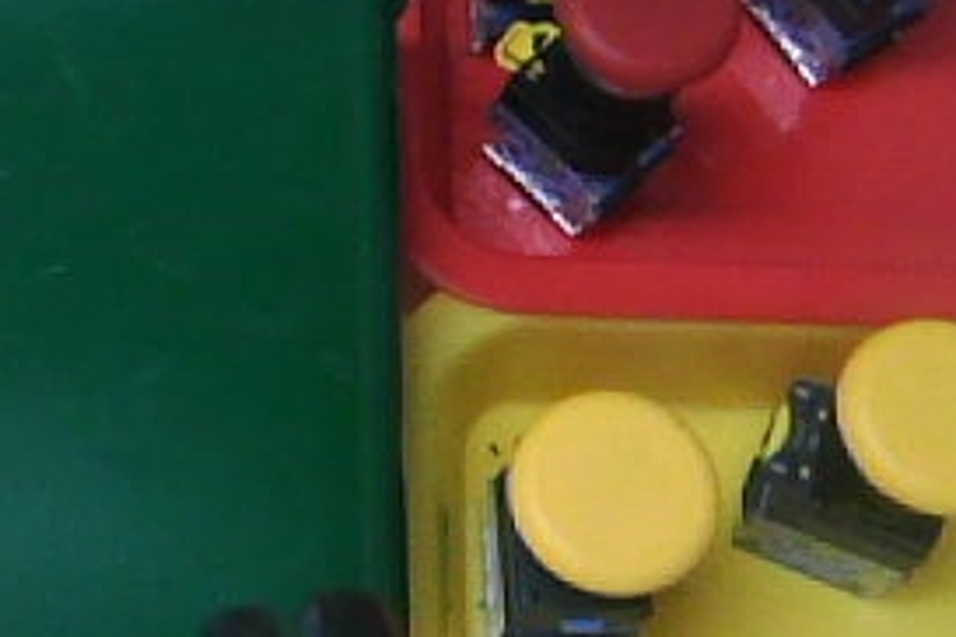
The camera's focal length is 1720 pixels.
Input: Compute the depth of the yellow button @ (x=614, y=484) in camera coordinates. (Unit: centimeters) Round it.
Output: 31
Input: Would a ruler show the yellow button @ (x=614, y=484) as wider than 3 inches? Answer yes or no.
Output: No.
